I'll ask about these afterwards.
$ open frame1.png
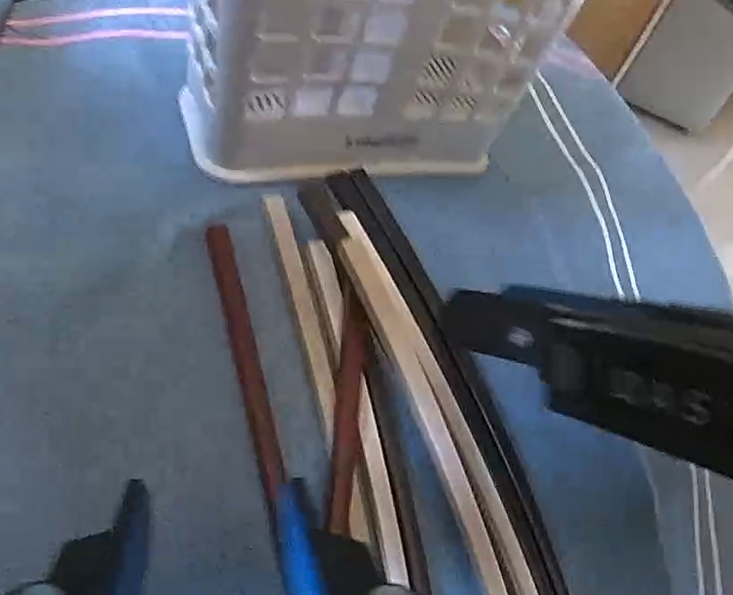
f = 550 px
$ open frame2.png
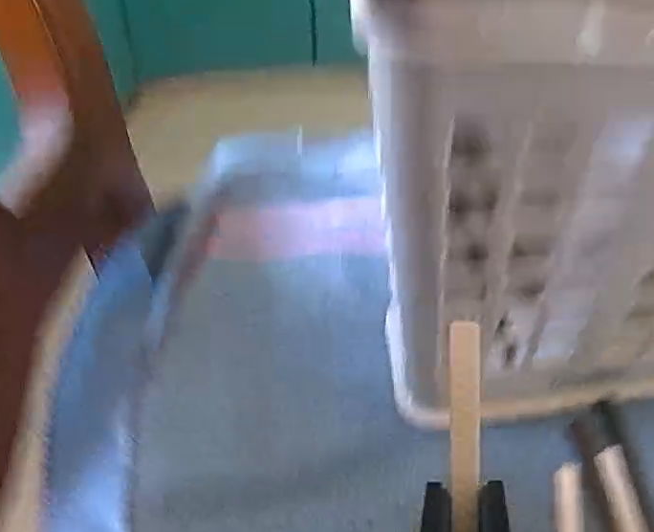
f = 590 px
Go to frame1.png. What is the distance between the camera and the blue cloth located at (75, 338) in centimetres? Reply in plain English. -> Looking through the camera, the blue cloth located at (75, 338) is about 15.4 cm away.
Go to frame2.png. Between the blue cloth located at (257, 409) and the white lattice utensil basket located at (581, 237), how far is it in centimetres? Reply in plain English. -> The distance separating the white lattice utensil basket located at (581, 237) and the blue cloth located at (257, 409) is roughly 14.4 cm.
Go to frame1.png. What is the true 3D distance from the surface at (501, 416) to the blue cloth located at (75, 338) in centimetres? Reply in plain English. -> The vector from the surface at (501, 416) to the blue cloth located at (75, 338) has a length of 15.0 cm.
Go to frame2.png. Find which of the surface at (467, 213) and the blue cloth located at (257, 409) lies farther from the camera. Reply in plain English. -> Of the surface at (467, 213) and the blue cloth located at (257, 409), the one farther from the camera is the blue cloth located at (257, 409).
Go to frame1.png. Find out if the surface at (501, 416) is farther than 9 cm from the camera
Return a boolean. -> True
